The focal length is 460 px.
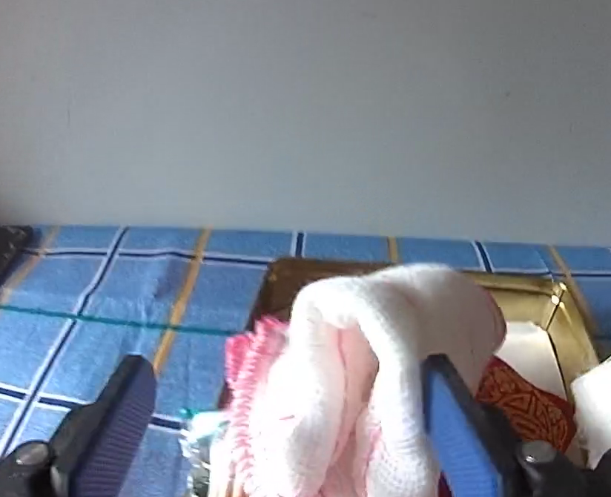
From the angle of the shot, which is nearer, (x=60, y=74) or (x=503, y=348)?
(x=503, y=348)

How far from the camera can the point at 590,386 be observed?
0.636 feet

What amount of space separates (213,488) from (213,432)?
22mm

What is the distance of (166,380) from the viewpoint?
0.871 feet

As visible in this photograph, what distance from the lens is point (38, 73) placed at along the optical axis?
327 mm

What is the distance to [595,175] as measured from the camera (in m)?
0.35

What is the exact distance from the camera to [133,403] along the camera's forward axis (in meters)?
0.09

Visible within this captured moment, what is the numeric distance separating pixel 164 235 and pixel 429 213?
234mm

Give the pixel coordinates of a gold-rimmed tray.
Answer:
[557,302]

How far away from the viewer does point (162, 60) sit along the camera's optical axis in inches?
12.75

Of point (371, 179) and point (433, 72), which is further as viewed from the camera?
point (371, 179)

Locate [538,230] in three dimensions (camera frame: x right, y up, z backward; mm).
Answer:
(220, 17, -388)

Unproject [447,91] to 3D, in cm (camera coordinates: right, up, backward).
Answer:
(11.2, 12.2, -32.9)

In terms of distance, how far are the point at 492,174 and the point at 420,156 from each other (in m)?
0.07

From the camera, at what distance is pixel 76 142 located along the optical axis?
1.195 feet

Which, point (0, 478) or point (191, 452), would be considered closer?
point (0, 478)

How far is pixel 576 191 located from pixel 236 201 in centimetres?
31.2

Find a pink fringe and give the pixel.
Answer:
(244, 430)

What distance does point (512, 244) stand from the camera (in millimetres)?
392
